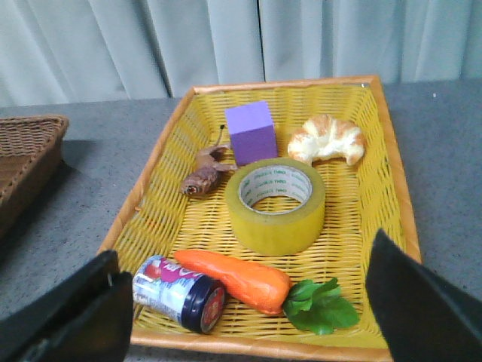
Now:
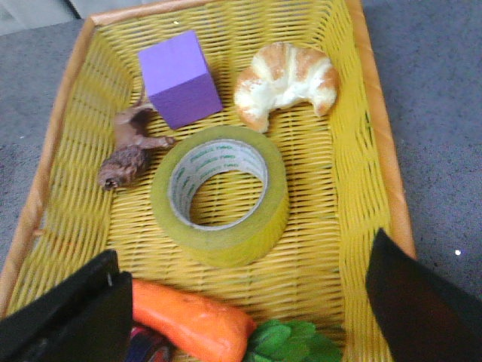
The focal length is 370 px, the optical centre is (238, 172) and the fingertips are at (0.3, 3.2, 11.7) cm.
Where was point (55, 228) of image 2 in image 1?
[148, 211]
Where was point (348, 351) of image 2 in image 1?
[364, 317]
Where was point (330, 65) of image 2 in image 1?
[361, 132]
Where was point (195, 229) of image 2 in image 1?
[257, 213]
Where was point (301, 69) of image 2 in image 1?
[339, 131]
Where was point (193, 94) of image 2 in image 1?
[260, 139]
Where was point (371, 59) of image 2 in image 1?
[390, 126]
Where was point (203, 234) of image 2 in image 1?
[263, 216]
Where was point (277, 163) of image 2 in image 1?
[319, 182]
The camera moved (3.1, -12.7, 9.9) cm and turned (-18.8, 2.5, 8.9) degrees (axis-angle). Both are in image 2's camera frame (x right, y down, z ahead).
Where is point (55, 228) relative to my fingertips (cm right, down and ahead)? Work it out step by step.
In image 1: (148, 211)
Lens distortion: small
Corrected for the turn = (148, 211) rotated by (18.8, -2.5, -8.9) degrees = (127, 104)
Shift in y = 104 - 228 = -124 px
Pixels from centre = 104 - 172 = -68 px
Depth = (focal length * move down - pixels from centre * move ahead) / shift = (370 * (-12.7) - (-68) * 9.9) / (-124) = (-4699 - (-673.2)) / (-124) = -4025.8 / (-124) = 32.5 cm
Right of the camera: about -15.9 cm
Down from the camera: about 4.9 cm
Offset = (right, down, depth) - fingertips = (-15.9, 4.9, 32.5) - (0.3, 3.2, 11.7) = (-16.2, 1.7, 20.8) cm
Would closing now pinch that exact spot? no
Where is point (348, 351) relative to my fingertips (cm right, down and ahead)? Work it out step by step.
In image 1: (364, 317)
Lens distortion: small
Corrected for the turn = (364, 317) rotated by (18.8, -2.5, -8.9) degrees = (349, 170)
Shift in y = 170 - 351 = -181 px
Pixels from centre = 170 - 172 = -2 px
Depth = (focal length * move down - pixels from centre * move ahead) / shift = (370 * (-12.7) - (-2) * 9.9) / (-181) = (-4699 - (-19.8)) / (-181) = -4679.2 / (-181) = 25.9 cm
Right of the camera: about 7.6 cm
Down from the camera: about 12.4 cm
Offset = (right, down, depth) - fingertips = (7.6, 12.4, 25.9) - (0.3, 3.2, 11.7) = (7.3, 9.2, 14.2) cm
Would closing now pinch that exact spot? no
